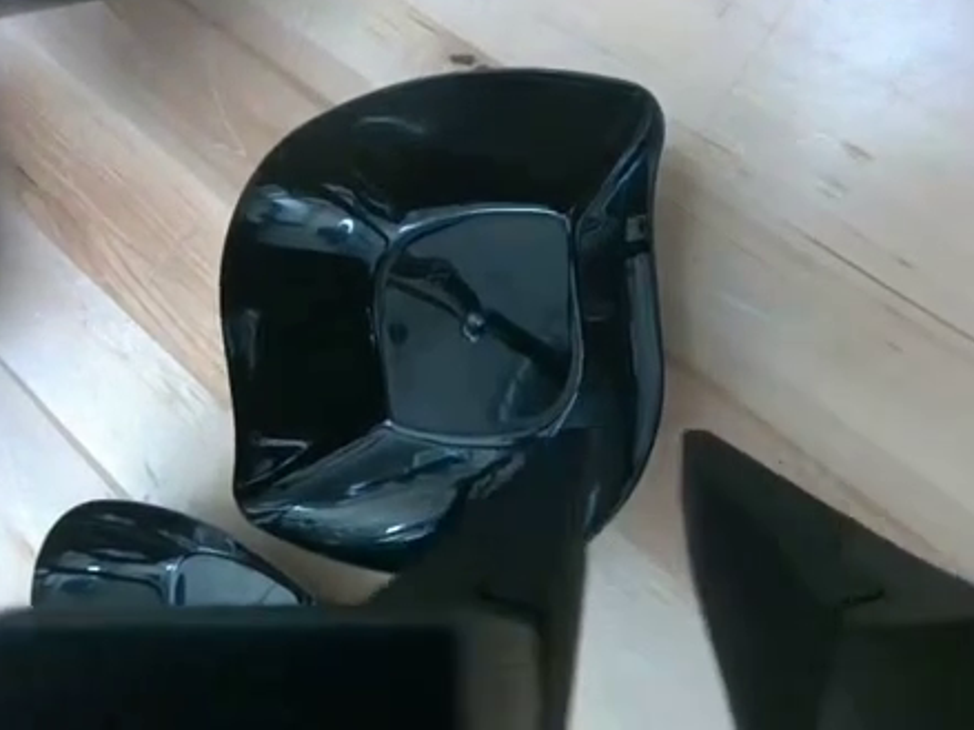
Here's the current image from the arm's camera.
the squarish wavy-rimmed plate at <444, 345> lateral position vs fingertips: Left: 29 millimetres
